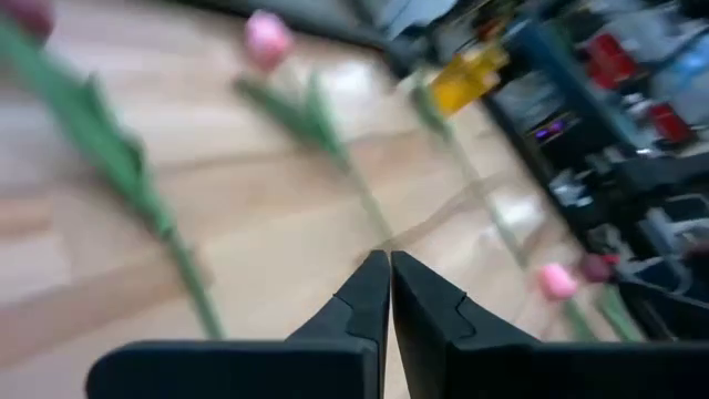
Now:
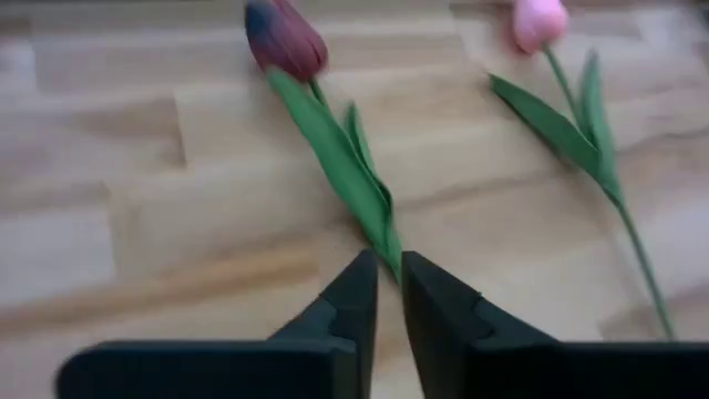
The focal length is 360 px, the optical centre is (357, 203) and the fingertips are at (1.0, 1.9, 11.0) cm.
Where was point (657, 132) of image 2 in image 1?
[366, 132]
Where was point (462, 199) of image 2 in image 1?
[222, 167]
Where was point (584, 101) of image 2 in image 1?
[309, 100]
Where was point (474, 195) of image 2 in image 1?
[231, 164]
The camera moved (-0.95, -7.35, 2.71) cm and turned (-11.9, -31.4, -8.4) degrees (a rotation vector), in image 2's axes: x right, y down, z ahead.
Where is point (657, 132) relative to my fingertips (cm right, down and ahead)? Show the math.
In image 1: (366, 132)
Lens distortion: small
Without the rotation = (366, 132) rotated by (11.9, 31.4, 8.4) degrees = (621, 44)
Shift in y = 44 - 132 = -88 px
Pixels from centre = 44 - 203 = -159 px
Depth = (focal length * move down - pixels from centre * move ahead) / shift = (360 * (-7.35) - (-159) * 2.71) / (-88) = (-2646 - (-430.89)) / (-88) = -2215.11 / (-88) = 25.2 cm
Right of the camera ≈ 21.3 cm
Down from the camera ≈ -5.0 cm
Offset = (right, down, depth) - fingertips = (21.3, -5.0, 25.2) - (1.0, 1.9, 11.0) = (20.3, -6.9, 14.2) cm
Between the fingers? no
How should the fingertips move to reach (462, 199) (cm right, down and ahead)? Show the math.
In image 1: (222, 167)
Lens distortion: small
Without the rotation = (222, 167) rotated by (11.9, 31.4, 8.4) degrees = (437, 86)
Shift in y = 86 - 199 = -113 px
Pixels from centre = 86 - 203 = -117 px
Depth = (focal length * move down - pixels from centre * move ahead) / shift = (360 * (-7.35) - (-117) * 2.71) / (-113) = (-2646 - (-317.07)) / (-113) = -2328.93 / (-113) = 20.6 cm
Right of the camera = (x - centre x) * depth / focal length = (462 - 357) * 20.6 / 360 = 6.0 cm
Down from the camera = (y - centre y) * depth / focal length = (199 - 203) * 20.6 / 360 = -0.2 cm
Offset = (right, down, depth) - fingertips = (6.0, -0.2, 20.6) - (1.0, 1.9, 11.0) = (5.0, -2.1, 9.6) cm
Between the fingers? no
